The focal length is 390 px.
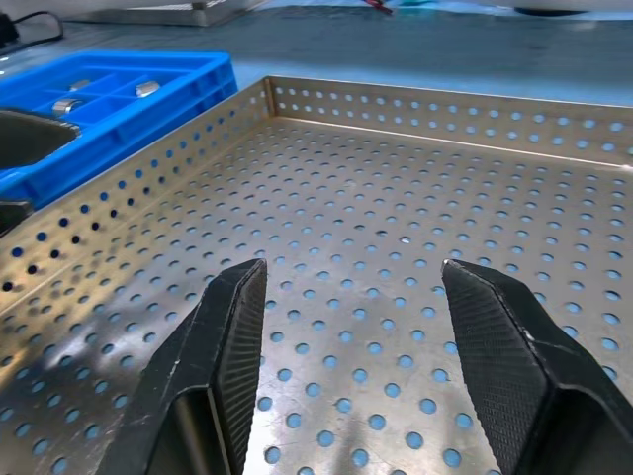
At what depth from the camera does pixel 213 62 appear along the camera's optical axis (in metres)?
0.357

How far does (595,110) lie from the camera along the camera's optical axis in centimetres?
25.0

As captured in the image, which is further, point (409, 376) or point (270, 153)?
point (270, 153)

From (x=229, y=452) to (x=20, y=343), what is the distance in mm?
198

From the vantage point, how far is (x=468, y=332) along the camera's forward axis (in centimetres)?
8.9

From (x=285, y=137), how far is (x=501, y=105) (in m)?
0.176

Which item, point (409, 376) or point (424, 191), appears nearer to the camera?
point (409, 376)

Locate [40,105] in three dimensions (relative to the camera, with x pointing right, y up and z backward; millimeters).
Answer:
(-301, 149, -427)

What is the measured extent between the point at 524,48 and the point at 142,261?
18.30 inches

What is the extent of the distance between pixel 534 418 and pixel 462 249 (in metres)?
0.164

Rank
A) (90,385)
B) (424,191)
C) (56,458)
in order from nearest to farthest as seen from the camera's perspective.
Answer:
(56,458) → (90,385) → (424,191)

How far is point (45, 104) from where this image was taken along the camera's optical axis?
16.92 inches

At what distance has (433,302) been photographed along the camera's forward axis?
0.193 metres

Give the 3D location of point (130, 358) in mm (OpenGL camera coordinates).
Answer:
(-90, -58, -192)

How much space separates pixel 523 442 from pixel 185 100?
0.334 meters

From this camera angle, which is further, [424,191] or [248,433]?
[424,191]

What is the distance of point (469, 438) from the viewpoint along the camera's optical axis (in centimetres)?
14.3

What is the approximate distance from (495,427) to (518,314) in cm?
2.2

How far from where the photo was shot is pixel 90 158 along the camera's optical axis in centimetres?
26.2

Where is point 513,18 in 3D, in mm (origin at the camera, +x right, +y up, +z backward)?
(277, 306, -536)

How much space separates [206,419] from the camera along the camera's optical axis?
0.060 m

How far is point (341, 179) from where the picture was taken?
28.7 cm

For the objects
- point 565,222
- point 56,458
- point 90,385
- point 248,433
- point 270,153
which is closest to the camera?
point 248,433
